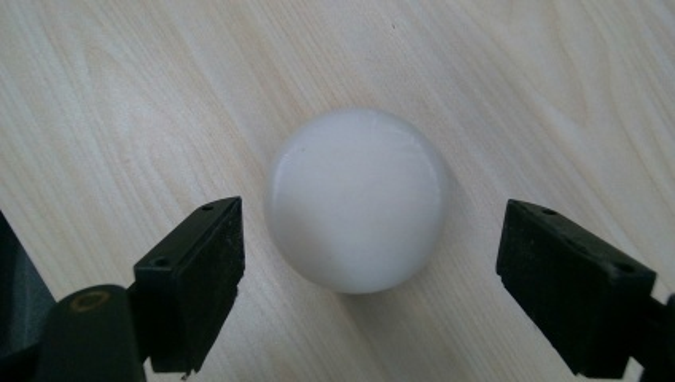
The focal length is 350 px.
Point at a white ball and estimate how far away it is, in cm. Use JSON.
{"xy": [357, 201], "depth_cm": 11.5}
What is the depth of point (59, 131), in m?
0.149
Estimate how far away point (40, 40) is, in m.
0.150
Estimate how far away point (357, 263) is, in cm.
11.5
